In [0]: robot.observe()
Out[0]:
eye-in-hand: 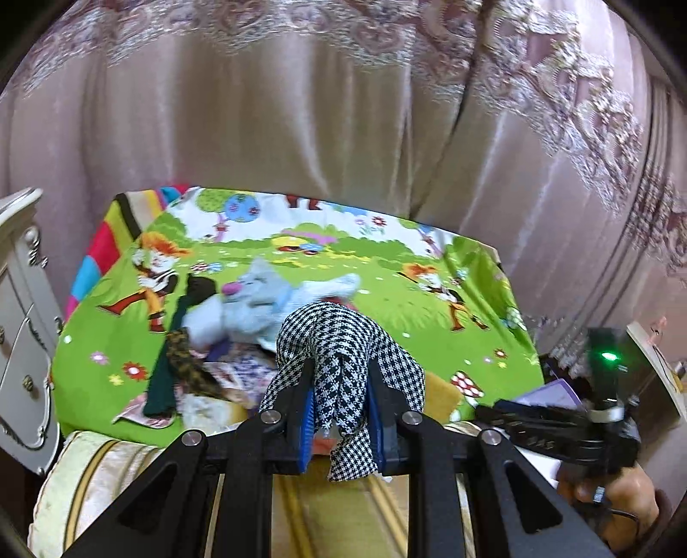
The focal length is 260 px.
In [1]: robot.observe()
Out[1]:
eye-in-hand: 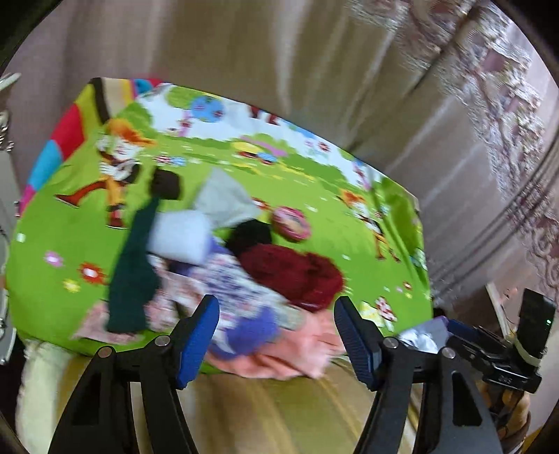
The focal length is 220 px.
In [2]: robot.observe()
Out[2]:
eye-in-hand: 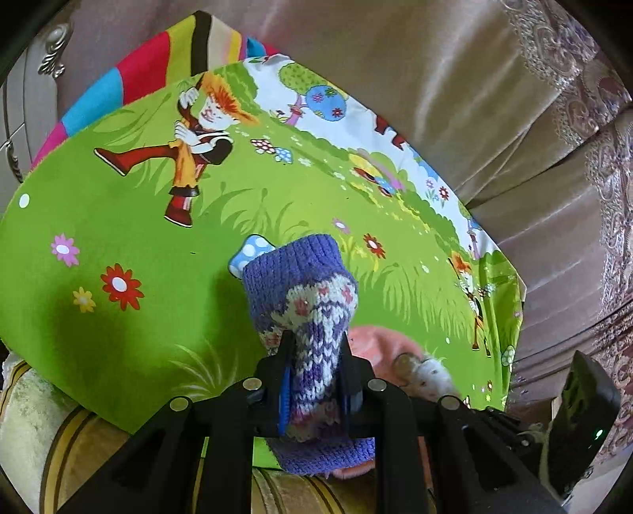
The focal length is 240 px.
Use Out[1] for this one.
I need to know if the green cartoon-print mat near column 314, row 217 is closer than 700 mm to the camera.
yes
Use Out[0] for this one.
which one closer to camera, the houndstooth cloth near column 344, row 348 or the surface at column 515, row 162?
the houndstooth cloth near column 344, row 348
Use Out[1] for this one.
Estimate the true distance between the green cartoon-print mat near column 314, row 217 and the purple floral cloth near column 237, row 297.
About 289 mm, straight-line.
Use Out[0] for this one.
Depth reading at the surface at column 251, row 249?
Close to 541 mm.
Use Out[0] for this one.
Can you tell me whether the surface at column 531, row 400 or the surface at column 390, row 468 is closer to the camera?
Pretty sure it's the surface at column 390, row 468.
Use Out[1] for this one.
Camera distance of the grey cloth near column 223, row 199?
That's 295 mm.
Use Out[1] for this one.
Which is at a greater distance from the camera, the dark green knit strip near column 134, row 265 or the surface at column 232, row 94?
I'd go with the surface at column 232, row 94.
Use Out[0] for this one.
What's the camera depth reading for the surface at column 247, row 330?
Close to 216 mm.
